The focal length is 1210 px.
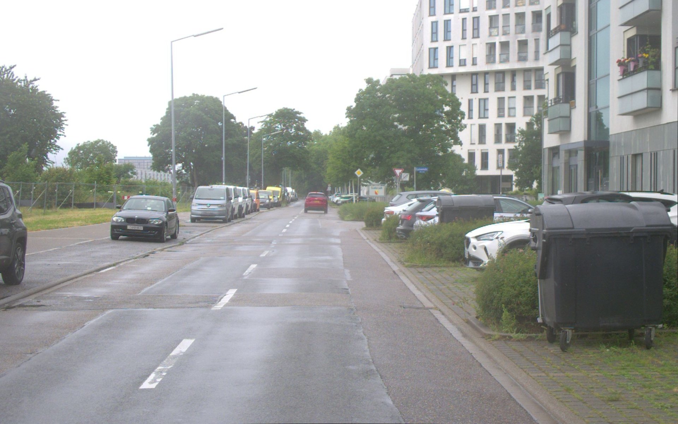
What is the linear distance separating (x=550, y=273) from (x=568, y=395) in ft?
7.57

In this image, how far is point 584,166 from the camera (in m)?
47.6

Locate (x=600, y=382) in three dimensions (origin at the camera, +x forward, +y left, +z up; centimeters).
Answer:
(1071, -234, -153)

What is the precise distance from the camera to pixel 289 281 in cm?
2192

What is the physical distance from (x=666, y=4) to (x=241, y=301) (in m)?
21.0

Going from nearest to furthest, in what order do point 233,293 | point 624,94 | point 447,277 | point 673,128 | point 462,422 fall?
point 462,422 < point 233,293 < point 447,277 < point 673,128 < point 624,94

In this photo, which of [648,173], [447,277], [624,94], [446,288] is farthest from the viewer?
[624,94]

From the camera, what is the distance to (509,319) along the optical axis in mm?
13871

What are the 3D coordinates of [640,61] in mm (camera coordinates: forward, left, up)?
(38708, -9713, 4645)

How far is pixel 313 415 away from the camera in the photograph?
28.3ft

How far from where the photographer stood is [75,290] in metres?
20.0

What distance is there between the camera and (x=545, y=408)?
9.54 metres

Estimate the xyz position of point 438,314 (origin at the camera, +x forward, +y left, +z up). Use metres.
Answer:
(17.64, -1.47, -1.54)

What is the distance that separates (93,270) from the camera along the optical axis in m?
24.6

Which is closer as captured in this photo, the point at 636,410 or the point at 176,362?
the point at 636,410

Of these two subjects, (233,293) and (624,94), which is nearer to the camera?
(233,293)

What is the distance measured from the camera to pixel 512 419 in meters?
9.08

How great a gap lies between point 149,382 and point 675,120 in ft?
88.1

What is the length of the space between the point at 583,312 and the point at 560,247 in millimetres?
698

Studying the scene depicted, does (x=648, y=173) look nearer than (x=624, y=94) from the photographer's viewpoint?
Yes

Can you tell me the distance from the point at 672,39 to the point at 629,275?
79.0ft

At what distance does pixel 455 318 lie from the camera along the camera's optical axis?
16.7 meters

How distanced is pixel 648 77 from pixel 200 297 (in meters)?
22.1
